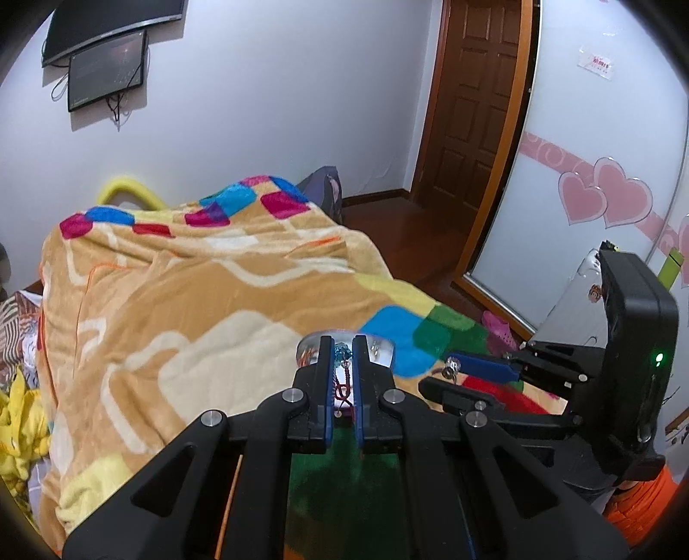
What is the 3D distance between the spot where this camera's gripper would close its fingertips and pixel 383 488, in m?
0.151

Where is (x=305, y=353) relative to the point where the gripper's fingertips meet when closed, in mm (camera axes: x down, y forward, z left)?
(39, 121, 39)

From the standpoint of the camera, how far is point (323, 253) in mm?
519

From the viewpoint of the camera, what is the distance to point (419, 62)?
1447 mm

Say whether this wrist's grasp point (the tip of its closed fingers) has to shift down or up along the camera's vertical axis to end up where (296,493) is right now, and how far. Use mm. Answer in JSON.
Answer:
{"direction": "down", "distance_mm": 142}

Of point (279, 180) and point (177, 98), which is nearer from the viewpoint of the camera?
point (279, 180)

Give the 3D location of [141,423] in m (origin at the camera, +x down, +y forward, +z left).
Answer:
(0.145, 0.174, 0.203)

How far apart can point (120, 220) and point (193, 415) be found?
0.554 m

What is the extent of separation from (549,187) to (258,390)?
1.148 m

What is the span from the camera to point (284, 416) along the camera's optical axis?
0.069 metres

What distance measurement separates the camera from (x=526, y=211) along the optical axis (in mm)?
896

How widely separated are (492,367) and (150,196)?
1.438 m

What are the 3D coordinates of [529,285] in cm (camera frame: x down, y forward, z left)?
(3.7, 98.3, -83.5)

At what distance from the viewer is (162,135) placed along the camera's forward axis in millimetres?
902

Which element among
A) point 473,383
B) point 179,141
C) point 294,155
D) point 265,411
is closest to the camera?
point 265,411

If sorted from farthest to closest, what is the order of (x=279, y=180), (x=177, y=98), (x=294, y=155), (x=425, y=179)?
(x=425, y=179)
(x=294, y=155)
(x=177, y=98)
(x=279, y=180)

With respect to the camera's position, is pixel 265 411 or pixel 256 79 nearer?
pixel 265 411

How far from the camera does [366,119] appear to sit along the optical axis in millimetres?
1560

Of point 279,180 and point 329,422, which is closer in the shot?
point 329,422

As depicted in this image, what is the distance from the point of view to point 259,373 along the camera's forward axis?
26.0cm

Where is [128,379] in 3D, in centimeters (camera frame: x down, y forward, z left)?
(11.3, 20.4, 24.1)

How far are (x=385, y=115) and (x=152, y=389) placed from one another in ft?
6.452

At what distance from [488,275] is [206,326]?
1246 mm

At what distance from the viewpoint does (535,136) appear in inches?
28.97

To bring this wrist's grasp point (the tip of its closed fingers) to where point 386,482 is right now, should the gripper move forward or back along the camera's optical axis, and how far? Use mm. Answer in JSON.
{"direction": "forward", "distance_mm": 42}

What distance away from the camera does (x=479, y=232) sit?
3.586ft

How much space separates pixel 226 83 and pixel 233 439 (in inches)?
56.23
